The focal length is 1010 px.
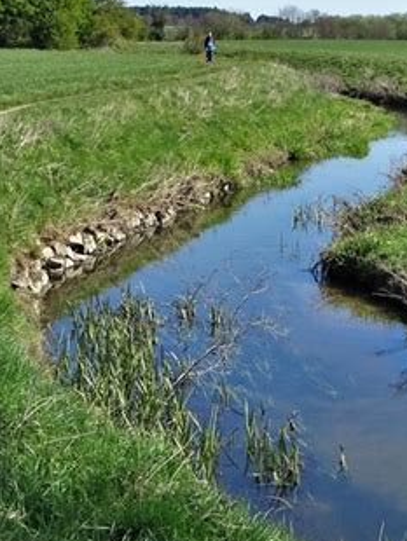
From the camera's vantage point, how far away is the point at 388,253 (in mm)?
14024

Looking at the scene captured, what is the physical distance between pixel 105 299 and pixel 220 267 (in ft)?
8.12

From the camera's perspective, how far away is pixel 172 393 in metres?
9.11

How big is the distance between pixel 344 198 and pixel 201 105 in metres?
7.55

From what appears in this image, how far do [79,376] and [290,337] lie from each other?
3263 mm

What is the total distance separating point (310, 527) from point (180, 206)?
13555 mm

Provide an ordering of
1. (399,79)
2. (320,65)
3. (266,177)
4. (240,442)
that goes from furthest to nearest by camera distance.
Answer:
(320,65), (399,79), (266,177), (240,442)

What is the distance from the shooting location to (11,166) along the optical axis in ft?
54.9

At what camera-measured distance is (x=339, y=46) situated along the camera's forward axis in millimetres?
76408

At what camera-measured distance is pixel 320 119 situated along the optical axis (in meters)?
32.3

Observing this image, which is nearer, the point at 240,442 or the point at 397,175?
the point at 240,442

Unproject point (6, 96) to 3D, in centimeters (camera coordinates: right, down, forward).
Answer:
(-546, -482, 2840)

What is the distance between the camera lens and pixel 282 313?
1313 cm

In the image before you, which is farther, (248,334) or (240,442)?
(248,334)

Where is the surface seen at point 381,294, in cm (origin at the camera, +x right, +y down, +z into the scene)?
(235, 31, 1316)

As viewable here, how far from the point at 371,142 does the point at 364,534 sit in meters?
24.6

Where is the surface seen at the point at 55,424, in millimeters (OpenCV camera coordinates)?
(-997, 1042, 6845)

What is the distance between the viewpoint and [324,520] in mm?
7465

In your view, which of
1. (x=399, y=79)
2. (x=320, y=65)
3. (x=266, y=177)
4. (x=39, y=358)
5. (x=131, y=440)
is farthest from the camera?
(x=320, y=65)

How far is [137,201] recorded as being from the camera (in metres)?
19.0

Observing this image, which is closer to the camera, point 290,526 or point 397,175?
point 290,526

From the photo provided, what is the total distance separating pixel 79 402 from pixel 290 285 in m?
7.12

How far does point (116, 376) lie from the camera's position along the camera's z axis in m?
9.53
